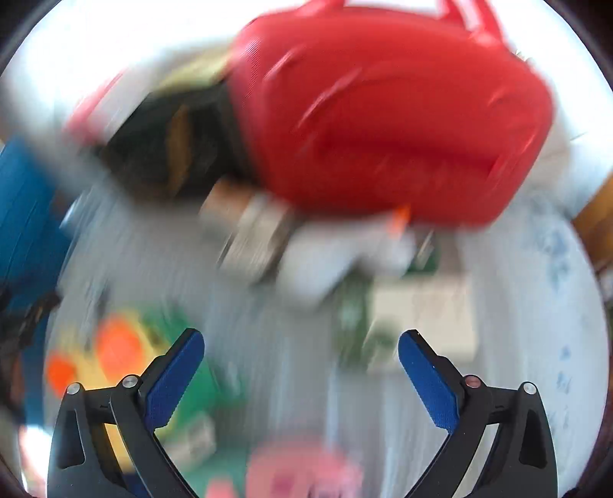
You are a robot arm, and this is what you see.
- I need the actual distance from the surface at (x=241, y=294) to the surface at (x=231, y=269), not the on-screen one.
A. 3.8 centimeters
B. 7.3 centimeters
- A. 3.8 centimeters
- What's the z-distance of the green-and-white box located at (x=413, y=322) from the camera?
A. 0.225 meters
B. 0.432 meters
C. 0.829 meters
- A. 0.225 meters
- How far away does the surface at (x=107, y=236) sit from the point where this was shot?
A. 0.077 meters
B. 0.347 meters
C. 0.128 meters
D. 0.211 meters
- B. 0.347 meters
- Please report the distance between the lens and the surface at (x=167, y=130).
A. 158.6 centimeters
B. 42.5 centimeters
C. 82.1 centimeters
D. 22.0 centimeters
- D. 22.0 centimeters
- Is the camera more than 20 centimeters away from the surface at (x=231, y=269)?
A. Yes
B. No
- A. Yes
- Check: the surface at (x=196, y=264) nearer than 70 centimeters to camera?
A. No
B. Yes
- B. Yes
